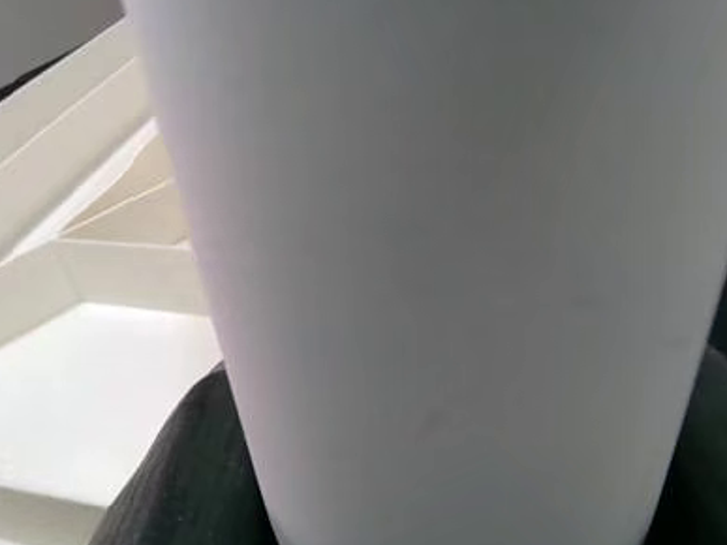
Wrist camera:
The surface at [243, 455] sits 64 mm from the camera.
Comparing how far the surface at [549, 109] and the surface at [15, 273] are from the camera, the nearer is the surface at [549, 109].
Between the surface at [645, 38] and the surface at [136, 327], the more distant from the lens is the surface at [136, 327].
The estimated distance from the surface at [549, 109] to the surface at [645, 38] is 7 mm.
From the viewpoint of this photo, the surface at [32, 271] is 322 mm away.
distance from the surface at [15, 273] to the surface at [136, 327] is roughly 55 mm
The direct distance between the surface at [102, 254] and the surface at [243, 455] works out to 277 mm.
